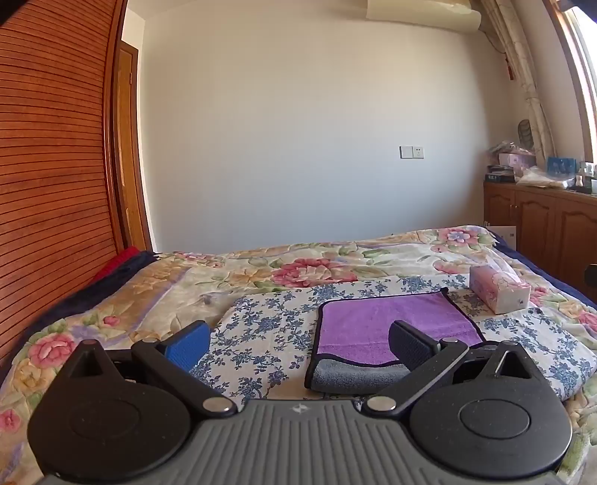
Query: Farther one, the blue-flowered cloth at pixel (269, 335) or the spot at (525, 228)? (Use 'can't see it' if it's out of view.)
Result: spot at (525, 228)
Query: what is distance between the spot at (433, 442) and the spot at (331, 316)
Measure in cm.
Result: 44.0
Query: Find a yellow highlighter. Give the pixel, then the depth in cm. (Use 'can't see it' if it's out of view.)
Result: can't see it
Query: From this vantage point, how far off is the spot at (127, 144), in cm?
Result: 138.7
